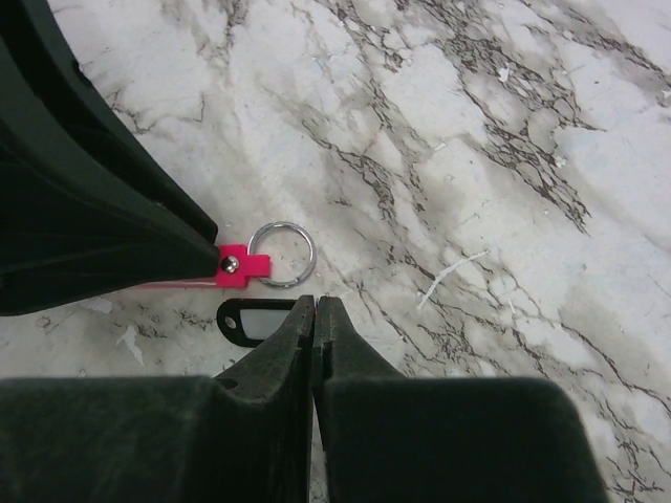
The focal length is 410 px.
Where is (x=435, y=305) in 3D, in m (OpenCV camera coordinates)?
(0.043, 0.023, 0.181)

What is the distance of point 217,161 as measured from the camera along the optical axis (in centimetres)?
19.9

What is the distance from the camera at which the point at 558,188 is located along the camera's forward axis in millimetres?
197

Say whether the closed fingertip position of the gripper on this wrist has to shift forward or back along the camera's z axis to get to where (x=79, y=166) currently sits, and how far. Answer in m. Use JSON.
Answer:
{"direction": "back", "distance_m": 0.038}

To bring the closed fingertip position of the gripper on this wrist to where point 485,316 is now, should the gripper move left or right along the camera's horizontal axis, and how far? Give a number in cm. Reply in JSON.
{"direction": "right", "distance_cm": 7.1}

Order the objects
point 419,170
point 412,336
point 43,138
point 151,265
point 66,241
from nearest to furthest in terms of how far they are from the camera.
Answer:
point 43,138 < point 66,241 < point 151,265 < point 412,336 < point 419,170

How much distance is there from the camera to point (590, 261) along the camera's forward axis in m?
0.187

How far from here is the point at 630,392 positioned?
0.562 ft

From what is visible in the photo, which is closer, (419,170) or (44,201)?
(44,201)

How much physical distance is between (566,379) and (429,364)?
58 millimetres

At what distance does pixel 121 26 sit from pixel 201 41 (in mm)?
46

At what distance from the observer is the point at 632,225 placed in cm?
19.2

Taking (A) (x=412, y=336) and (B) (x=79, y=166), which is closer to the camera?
(B) (x=79, y=166)

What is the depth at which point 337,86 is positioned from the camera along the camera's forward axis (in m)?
0.212

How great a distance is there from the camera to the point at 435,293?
0.182 meters

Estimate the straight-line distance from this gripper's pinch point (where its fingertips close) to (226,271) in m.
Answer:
0.051

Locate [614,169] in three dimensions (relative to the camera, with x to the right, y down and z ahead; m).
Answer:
(0.136, -0.041, 0.201)

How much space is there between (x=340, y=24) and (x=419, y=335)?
0.170 m

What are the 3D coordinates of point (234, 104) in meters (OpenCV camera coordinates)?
(-0.052, -0.075, 0.208)

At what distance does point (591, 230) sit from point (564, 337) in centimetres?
5.4

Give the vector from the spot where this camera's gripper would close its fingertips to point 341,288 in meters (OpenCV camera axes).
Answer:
(0.008, -0.003, 0.033)

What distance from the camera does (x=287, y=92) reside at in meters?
0.210

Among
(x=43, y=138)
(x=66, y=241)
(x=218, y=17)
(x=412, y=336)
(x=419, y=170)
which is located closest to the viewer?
(x=43, y=138)

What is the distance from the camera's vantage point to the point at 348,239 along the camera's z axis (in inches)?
7.42

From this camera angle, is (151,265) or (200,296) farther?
(200,296)

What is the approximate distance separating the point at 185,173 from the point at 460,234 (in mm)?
133

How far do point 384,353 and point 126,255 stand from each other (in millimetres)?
108
